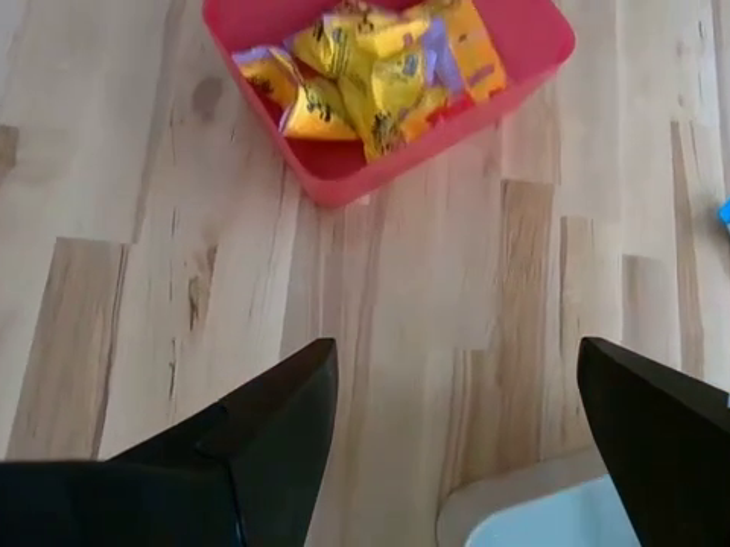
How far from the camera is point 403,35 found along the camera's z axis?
0.987 ft

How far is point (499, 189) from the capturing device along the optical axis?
1.079 ft

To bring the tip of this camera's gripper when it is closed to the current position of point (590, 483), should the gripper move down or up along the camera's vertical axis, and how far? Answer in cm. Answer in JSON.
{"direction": "down", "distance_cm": 7.7}

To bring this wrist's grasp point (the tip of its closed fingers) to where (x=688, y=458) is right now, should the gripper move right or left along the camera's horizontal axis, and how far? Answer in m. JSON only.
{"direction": "right", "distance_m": 0.023}

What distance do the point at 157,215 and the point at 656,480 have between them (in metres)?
0.297

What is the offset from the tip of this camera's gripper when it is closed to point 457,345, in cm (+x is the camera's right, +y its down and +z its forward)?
(3.6, 2.7, 19.8)

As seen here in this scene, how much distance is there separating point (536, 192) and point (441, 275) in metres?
0.092

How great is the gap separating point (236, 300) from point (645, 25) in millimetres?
373

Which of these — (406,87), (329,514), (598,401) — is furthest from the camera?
(406,87)

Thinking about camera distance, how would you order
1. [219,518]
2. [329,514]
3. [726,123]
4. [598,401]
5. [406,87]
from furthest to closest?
1. [726,123]
2. [406,87]
3. [329,514]
4. [598,401]
5. [219,518]

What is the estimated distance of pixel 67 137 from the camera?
1.027 ft

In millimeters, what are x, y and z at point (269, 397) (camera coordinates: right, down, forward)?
(-14, 19, 77)

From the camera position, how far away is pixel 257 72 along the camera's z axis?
0.968 feet

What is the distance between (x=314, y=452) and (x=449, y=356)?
8.82 inches

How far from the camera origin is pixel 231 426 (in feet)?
0.225

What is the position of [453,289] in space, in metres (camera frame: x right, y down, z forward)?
(0.058, 0.010, 0.313)

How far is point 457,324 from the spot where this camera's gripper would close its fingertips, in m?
0.205

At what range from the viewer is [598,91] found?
35.1 cm

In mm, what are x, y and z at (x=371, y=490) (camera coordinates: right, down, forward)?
(5, 125, 285)

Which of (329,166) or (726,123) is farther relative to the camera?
(726,123)

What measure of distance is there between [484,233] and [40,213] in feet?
0.874

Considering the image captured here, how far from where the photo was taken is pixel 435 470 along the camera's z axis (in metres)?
0.290

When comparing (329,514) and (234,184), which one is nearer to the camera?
(329,514)

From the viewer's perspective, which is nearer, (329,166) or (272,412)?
(272,412)

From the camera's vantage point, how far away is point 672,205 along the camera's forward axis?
1.107 ft

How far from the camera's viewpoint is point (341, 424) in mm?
291
